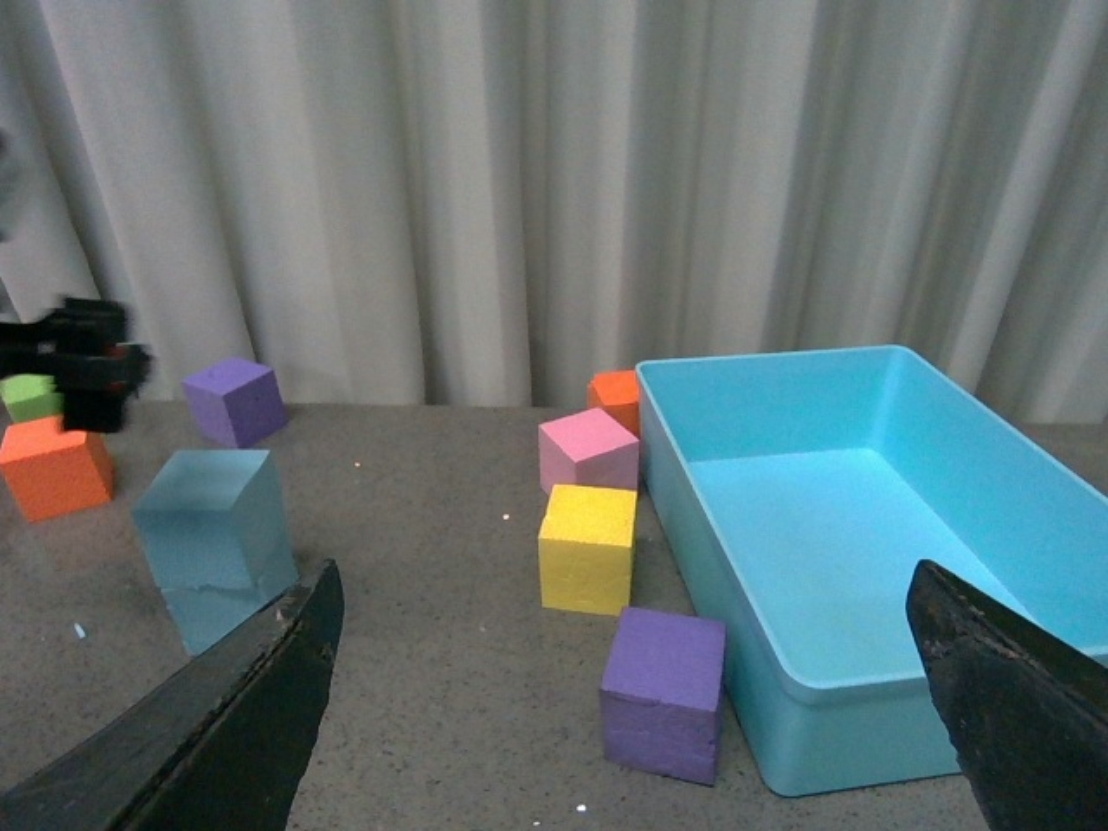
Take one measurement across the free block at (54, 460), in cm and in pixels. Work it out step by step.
Real size ~ 8.3 cm
Opposite edges: (43, 418), (69, 511)
Size in the image = sqrt((69 - 43)**2 + (511 - 418)**2) = 97 px
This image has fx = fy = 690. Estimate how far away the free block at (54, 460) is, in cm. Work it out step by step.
Distance = focal length * real size / size in the image = 690 * 8.3 / 97 = 59.0 cm
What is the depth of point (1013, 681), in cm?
7.9
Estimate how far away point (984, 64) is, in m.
0.581
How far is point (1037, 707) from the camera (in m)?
0.076
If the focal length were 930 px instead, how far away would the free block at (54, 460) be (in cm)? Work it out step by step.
Distance = focal length * real size / size in the image = 930 * 8.3 / 97 = 79.6 cm
